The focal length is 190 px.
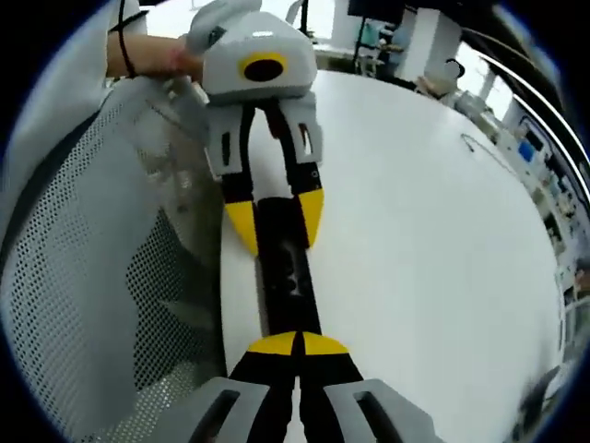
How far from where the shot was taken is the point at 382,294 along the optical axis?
6.20 inches

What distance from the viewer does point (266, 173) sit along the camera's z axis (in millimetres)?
221

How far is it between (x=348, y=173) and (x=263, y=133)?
146 mm

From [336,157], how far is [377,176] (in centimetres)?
6.0

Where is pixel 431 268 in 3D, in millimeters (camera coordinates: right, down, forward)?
(146, 33, 172)

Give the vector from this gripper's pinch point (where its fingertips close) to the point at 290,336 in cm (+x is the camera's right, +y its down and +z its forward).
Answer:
(-1.4, 0.1, -2.7)

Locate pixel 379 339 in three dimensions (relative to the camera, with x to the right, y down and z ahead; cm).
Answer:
(7.0, 8.6, 13.8)

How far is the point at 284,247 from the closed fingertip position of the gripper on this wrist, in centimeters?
5.7

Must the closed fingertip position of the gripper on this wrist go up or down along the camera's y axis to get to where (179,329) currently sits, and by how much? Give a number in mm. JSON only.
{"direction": "down", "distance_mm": 27}

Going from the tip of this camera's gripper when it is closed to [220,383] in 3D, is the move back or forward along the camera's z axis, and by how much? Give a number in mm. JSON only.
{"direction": "back", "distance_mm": 79}

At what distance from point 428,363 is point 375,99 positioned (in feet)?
1.927

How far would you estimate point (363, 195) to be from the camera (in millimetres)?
213

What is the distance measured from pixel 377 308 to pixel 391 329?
0.024m

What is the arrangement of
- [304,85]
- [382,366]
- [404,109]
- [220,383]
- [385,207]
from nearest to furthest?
[220,383], [304,85], [382,366], [385,207], [404,109]

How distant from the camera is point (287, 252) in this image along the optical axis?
15.0 cm

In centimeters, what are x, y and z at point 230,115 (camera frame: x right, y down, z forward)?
(-4.9, -9.2, 12.1)

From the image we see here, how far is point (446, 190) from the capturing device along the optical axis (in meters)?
0.238

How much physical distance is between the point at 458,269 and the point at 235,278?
247 mm

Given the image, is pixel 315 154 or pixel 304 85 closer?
pixel 304 85

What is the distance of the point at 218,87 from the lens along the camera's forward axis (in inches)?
3.59

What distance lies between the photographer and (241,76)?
0.089m

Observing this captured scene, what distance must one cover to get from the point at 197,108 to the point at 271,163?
13.3 centimetres

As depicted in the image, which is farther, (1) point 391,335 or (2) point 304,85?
(1) point 391,335

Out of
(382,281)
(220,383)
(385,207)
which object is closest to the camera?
(220,383)

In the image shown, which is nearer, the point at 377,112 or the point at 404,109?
the point at 377,112

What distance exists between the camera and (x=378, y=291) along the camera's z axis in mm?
159

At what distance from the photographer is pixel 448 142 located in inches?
13.42
